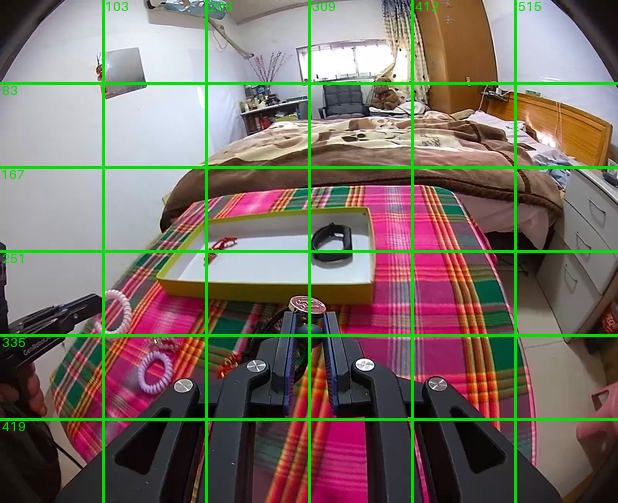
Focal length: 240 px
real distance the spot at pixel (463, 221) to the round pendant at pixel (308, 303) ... 321 millimeters.
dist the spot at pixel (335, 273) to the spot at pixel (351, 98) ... 2778 millimeters.
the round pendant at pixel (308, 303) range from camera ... 130 millimeters.
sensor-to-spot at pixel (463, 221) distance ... 316 millimeters.
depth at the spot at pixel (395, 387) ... 62 millimeters.
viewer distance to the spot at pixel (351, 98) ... 2267 millimeters.
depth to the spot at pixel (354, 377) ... 72 millimeters.
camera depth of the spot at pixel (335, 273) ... 279 millimeters.
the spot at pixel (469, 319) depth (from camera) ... 193 millimeters.
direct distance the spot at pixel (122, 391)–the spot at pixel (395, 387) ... 291 millimeters.
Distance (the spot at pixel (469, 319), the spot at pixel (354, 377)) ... 192 millimeters.
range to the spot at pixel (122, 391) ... 180 millimeters.
